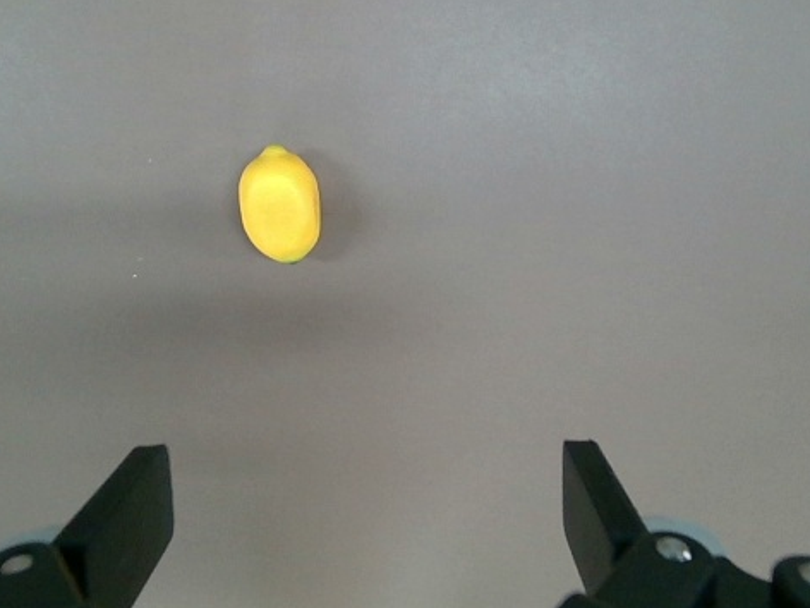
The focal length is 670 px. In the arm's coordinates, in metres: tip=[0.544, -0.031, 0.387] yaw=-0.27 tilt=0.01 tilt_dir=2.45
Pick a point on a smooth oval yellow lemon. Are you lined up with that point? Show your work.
Smooth oval yellow lemon: at (278, 188)
Spot straight below the gripper: (396, 230)
Offset right in the picture ≈ -0.086 m
Offset up in the picture ≈ 0.041 m
Picture right, in the arm's axes = (cos(yaw), sin(yaw)) = (cos(-0.27), sin(-0.27)) = (0.964, -0.267)
Picture up, in the arm's axes = (-sin(yaw), cos(yaw)) = (0.267, 0.964)
Move = offset right × picture right + offset up × picture up = -0.086 × (0.964, -0.267) + 0.041 × (0.267, 0.964) = (-0.072, 0.062) m
New position = tip + move = (0.544, -0.031) + (-0.072, 0.062) = (0.472, 0.031) m
Length of the move = √((-0.072)² + 0.062²) = 0.095 m
Lined up (within 0.02 m)? 0.095 ≥ 0.02, so no
